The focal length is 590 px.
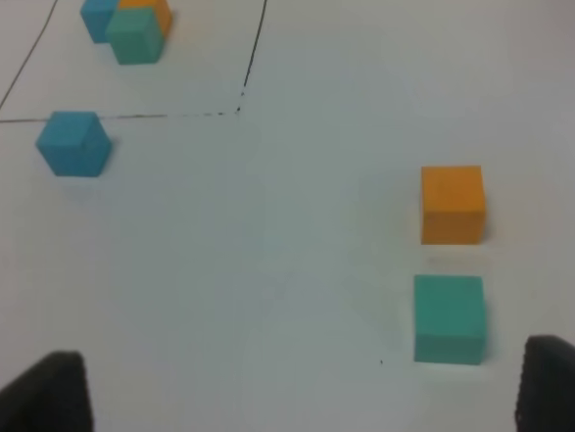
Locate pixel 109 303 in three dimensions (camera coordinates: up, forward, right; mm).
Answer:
(-63, 430, -128)

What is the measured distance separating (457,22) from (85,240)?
0.40 metres

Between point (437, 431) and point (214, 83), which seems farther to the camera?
point (214, 83)

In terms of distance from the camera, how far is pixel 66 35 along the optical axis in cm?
65.3

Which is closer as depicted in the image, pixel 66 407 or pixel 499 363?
pixel 66 407

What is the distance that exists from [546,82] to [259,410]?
0.37 meters

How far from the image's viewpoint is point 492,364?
370mm

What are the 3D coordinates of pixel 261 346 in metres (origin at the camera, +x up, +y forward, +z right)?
(-0.086, 0.395, -0.018)

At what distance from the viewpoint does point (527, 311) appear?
1.279ft

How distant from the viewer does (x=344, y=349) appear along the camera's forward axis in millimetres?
387

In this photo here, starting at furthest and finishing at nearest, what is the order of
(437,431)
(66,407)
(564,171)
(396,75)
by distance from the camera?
(396,75), (564,171), (437,431), (66,407)

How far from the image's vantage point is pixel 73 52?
63.3 cm

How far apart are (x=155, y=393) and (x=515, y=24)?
0.47 metres

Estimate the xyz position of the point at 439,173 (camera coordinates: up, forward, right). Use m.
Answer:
(0.029, 0.420, 0.106)

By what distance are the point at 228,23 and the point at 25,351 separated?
1.274 feet

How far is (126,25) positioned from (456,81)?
31.0cm

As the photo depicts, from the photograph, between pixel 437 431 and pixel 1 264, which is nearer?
pixel 437 431

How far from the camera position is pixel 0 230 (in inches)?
19.12

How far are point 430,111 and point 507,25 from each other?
5.46 inches

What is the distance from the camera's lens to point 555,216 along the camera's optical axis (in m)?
0.43

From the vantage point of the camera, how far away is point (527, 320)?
0.39 meters

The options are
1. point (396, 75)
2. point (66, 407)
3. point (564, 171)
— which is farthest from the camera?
point (396, 75)

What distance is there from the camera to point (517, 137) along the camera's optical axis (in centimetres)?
48.5
